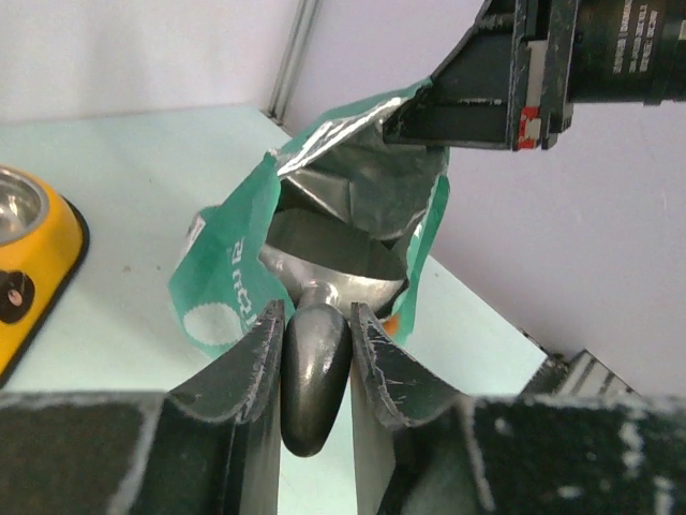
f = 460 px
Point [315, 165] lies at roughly 9 inches from the camera.
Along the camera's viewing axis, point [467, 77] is 10 inches out.
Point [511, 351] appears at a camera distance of 26 inches.
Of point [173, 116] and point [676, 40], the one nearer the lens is point [676, 40].
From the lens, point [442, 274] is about 29 inches away.
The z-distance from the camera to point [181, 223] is 24 inches.
